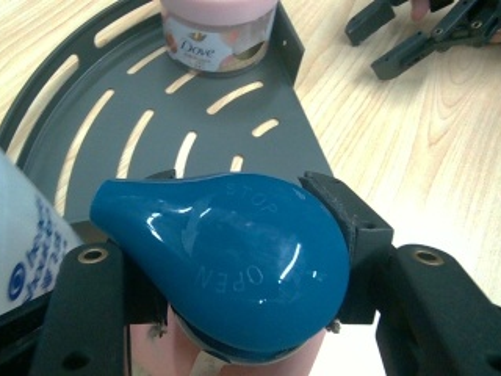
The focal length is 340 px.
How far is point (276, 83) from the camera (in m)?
0.28
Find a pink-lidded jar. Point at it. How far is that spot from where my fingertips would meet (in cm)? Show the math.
Where the fingertips would meet: at (237, 210), depth: about 11.4 cm
Pink-lidded jar: at (216, 28), depth: about 24.3 cm
Forward = object depth - fingertip depth = 24.3 - 11.4 = 12.9 cm
Right of the fingertips: about -0.4 cm
Down from the fingertips: about -12.2 cm
Total distance = sqrt(forward^2 + right^2 + down^2) = sqrt(12.9^2 + (-0.4)^2 + (-12.2)^2) = 17.8 cm
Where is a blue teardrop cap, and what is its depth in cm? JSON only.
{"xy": [232, 238], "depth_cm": 7.0}
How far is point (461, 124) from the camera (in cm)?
26.9
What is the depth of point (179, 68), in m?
0.29
